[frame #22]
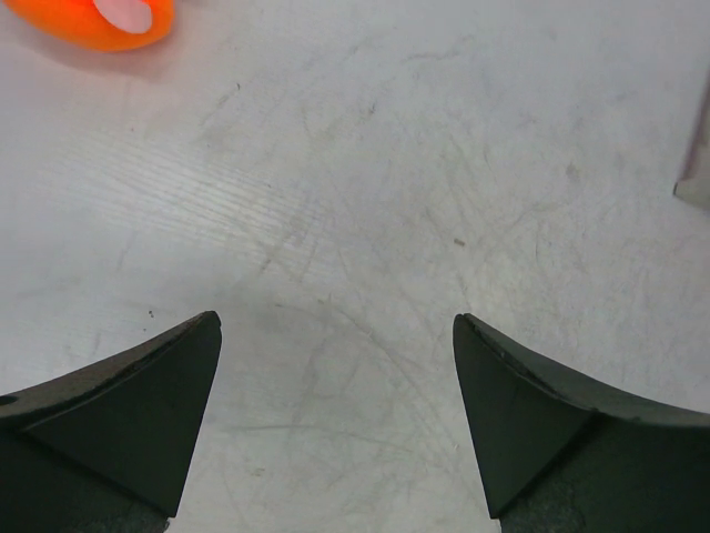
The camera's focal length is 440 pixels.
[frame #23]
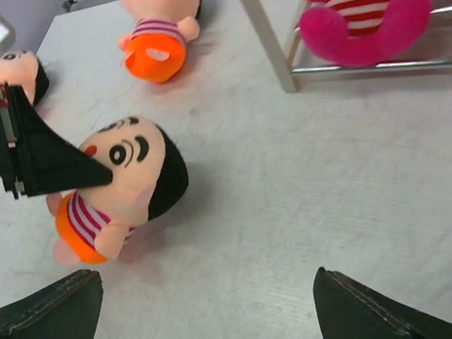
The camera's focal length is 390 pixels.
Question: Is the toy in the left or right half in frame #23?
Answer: Left.

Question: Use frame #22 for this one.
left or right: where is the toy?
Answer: Left.

